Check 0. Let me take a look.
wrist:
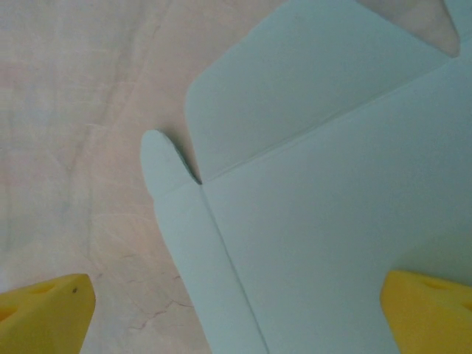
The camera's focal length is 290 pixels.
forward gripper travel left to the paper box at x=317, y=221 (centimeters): 1.8
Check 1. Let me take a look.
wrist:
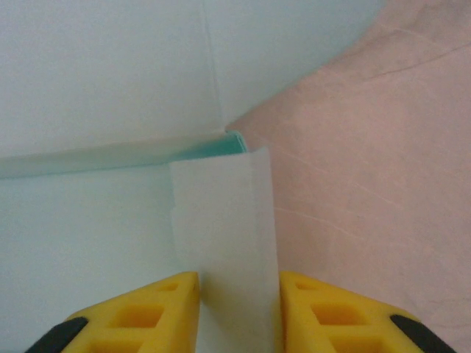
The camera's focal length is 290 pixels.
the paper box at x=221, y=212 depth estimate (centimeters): 8.2
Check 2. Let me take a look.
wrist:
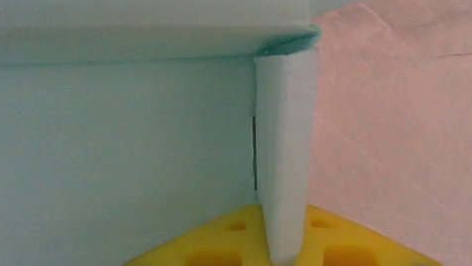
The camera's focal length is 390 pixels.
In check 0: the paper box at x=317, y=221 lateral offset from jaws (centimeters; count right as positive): +2.9
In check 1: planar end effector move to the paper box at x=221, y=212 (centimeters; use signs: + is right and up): [-0.5, +2.8]
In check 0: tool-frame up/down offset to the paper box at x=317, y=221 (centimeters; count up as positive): +1.3
